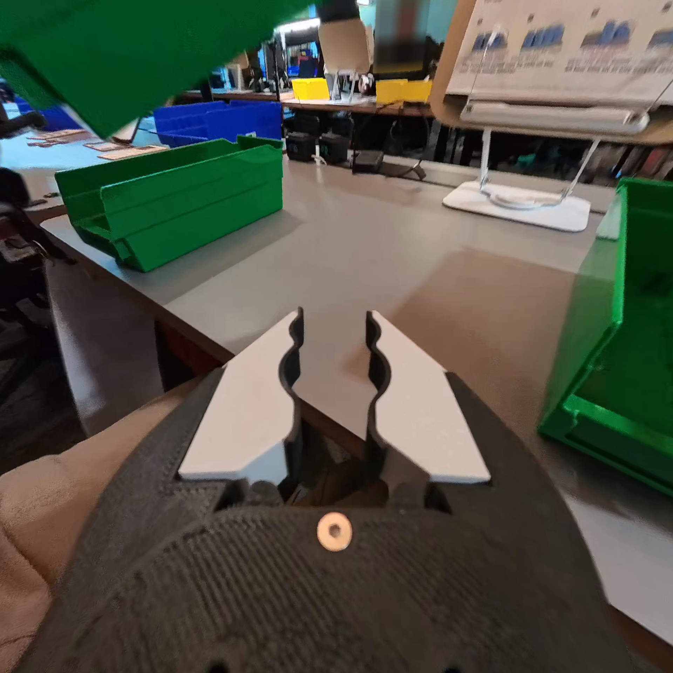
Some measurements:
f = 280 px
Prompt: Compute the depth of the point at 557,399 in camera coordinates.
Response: The camera's distance to the point at 557,399 comes out to 162 mm.

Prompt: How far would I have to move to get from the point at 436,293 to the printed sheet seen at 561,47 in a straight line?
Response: The distance from the point at 436,293 to the printed sheet seen at 561,47 is 354 mm.

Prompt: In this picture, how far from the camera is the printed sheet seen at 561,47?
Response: Along the camera's viewing axis, the printed sheet seen at 561,47 is 352 mm out.

